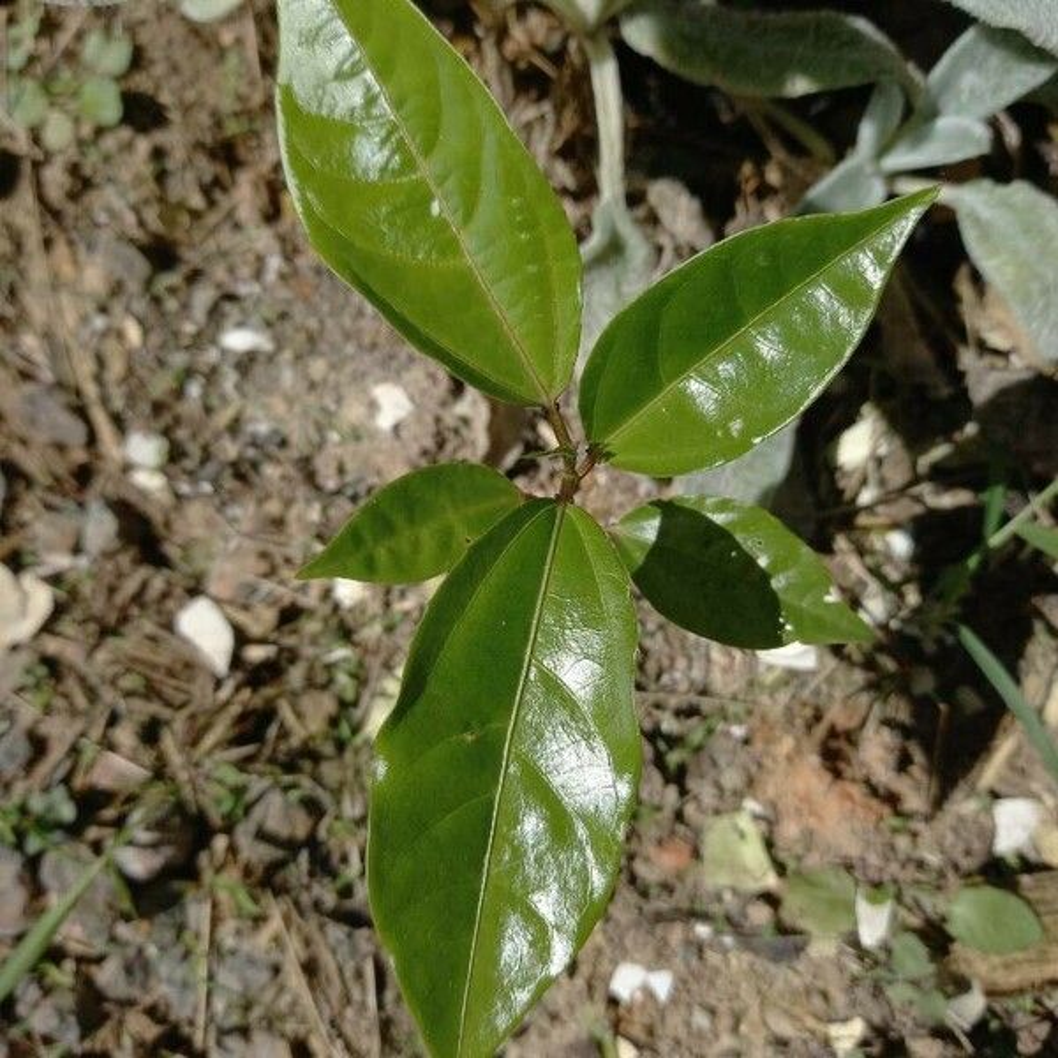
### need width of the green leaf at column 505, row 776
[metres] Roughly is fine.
0.04 m

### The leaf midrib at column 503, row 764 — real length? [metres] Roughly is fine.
0.09 m

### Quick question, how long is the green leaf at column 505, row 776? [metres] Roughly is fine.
0.10 m

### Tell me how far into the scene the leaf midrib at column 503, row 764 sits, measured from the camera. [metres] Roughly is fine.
0.30 m

